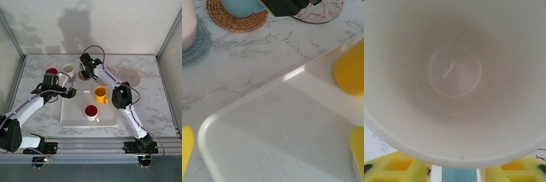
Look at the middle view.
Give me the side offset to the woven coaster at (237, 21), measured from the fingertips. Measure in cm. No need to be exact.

Left by 6 centimeters

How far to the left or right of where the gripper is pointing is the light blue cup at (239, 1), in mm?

Left by 50 millimeters

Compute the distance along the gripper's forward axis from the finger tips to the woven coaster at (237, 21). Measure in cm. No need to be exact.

About 22 centimeters

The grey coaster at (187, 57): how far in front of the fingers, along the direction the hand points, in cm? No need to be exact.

About 15 centimeters

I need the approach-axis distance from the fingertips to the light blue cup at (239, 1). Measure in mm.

About 189 millimeters

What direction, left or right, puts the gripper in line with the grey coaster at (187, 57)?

Left

